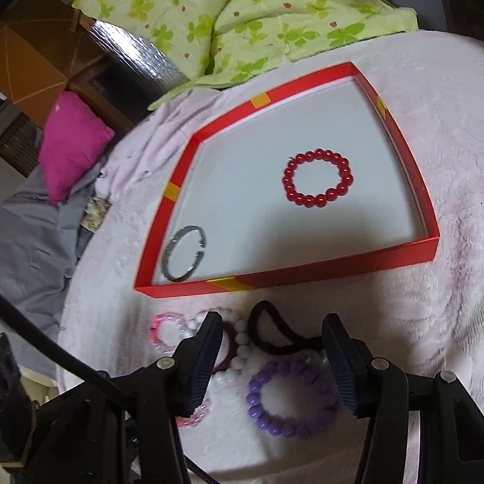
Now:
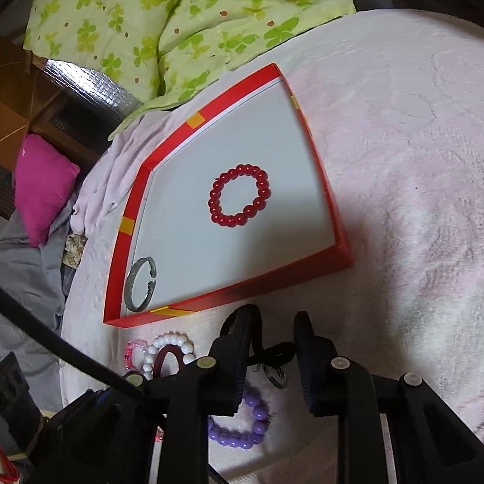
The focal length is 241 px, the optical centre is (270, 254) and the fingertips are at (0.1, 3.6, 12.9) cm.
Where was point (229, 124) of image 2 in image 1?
[298, 110]
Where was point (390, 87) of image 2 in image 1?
[459, 109]
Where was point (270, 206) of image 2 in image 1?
[353, 193]
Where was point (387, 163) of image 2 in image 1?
[458, 177]
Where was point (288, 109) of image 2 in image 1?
[365, 107]
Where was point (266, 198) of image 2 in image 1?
[349, 185]
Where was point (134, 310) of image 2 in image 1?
[172, 279]
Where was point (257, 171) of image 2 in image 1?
[338, 158]
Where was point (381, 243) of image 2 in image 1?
[455, 245]
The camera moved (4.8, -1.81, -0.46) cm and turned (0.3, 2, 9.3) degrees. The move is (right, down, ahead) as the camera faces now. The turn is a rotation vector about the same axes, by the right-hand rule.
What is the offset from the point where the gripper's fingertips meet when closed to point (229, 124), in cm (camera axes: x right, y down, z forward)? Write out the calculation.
Same point in image 1: (298, 110)
Lens distortion: too large to triangulate
Depth ≈ 26.3 cm
Right of the camera ≈ -5.0 cm
Down from the camera ≈ -16.0 cm
Offset = (right, down, depth) - fingertips = (-5.0, -16.0, 26.3) - (0.1, 3.6, 12.9) = (-5.1, -19.6, 13.4) cm
Between the fingers? no
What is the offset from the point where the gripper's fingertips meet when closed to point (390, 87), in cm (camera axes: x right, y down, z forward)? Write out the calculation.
Same point in image 1: (459, 109)
Lens distortion: too large to triangulate
Depth ≈ 16.5 cm
Right of the camera ≈ 11.4 cm
Down from the camera ≈ -15.8 cm
Offset = (right, down, depth) - fingertips = (11.4, -15.8, 16.5) - (0.1, 3.6, 12.9) = (11.3, -19.4, 3.6) cm
Between the fingers? no
